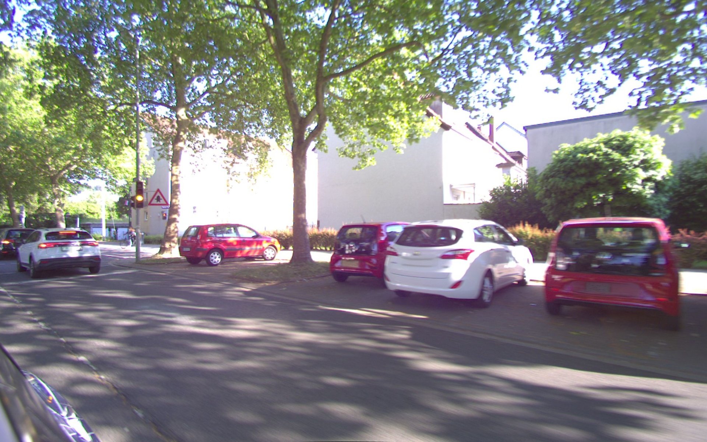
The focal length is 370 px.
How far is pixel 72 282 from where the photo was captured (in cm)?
1011

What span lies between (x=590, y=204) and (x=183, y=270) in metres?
14.8

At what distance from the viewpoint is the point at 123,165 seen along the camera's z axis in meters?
33.2

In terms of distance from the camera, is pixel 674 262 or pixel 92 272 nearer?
pixel 674 262

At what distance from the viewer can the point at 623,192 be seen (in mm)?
13749

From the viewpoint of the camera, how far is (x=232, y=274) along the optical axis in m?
10.9

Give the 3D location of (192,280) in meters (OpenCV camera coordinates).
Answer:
(-4.33, 1.64, 10.24)

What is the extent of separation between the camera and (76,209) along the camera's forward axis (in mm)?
69540

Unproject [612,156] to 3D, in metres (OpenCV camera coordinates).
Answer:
(8.97, -2.09, 12.44)

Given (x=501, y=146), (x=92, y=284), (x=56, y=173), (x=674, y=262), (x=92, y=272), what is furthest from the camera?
(x=501, y=146)

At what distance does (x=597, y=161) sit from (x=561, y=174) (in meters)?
1.15

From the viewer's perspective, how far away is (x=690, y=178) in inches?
532

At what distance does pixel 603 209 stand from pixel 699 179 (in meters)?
3.57

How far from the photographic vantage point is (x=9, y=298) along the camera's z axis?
802cm

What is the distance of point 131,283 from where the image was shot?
971cm

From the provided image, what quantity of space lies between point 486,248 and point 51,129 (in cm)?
3825

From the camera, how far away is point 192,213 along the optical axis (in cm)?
3497

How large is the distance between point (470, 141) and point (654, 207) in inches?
517

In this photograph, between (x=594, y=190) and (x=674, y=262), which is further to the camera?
(x=594, y=190)

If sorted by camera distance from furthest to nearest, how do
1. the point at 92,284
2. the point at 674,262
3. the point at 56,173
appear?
the point at 56,173
the point at 92,284
the point at 674,262

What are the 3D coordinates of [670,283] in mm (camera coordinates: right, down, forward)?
(3964, 755, 4513)

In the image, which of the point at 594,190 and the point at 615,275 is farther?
the point at 594,190

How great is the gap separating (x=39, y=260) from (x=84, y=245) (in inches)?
44.6
